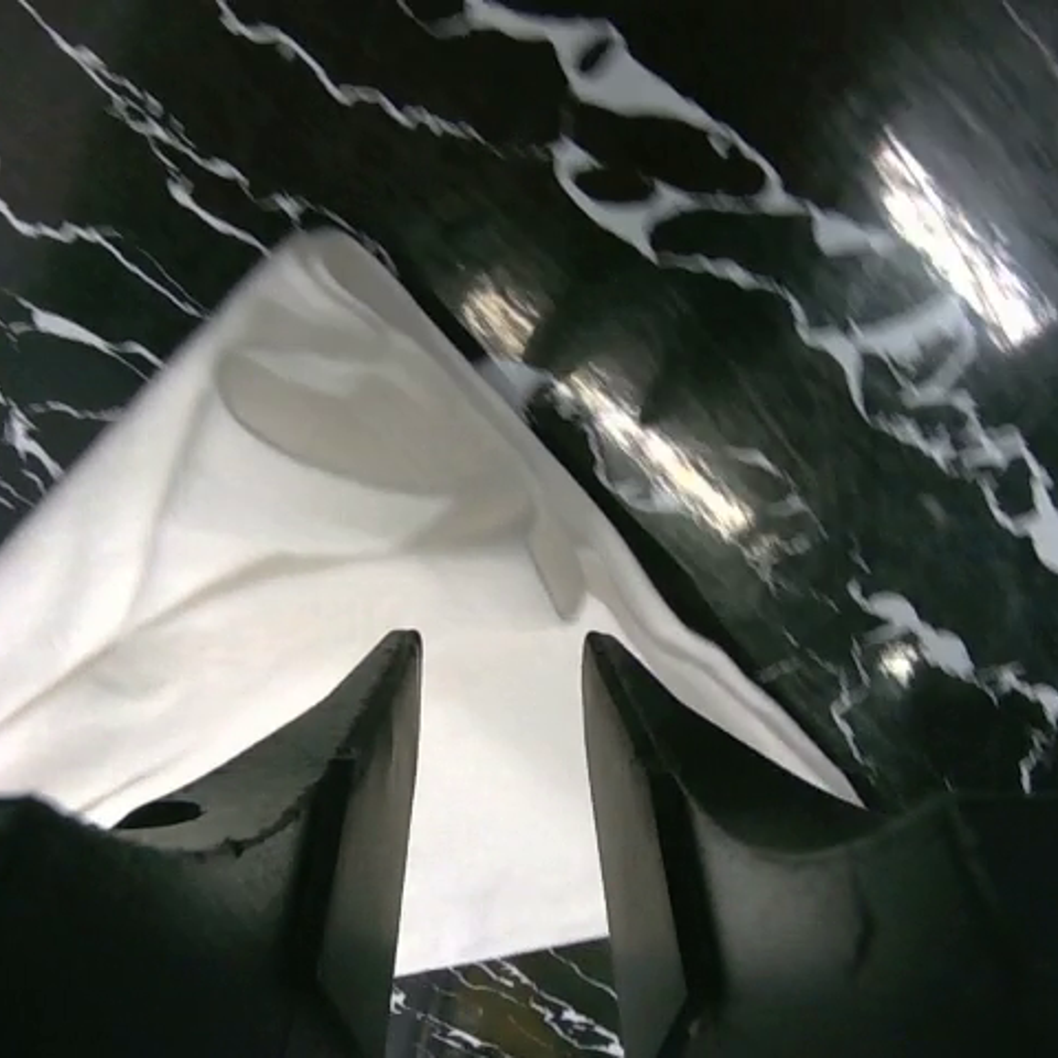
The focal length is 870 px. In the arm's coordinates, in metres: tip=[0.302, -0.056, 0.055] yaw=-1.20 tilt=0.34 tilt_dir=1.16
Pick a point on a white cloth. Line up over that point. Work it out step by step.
White cloth: at (316, 486)
Spot straight below the gripper: (543, 530)
Gap right in the picture ≈ -0.047 m
Gap up in the picture ≈ 0.005 m
Picture right, in the arm's axes = (cos(yaw), sin(yaw)) = (cos(-1.20), sin(-1.20)) = (0.362, -0.932)
Picture up, in the arm's axes = (-sin(yaw), cos(yaw)) = (0.932, 0.362)
Move = gap right × picture right + gap up × picture up = -0.047 × (0.362, -0.932) + 0.005 × (0.932, 0.362) = (-0.012, 0.046) m
New position = tip + move = (0.302, -0.056) + (-0.012, 0.046) = (0.290, -0.010) m
Distance to move = √((-0.012)² + 0.046²) = 0.048 m
Already lined up (within 0.02 m)? 0.048 ≥ 0.02, so no
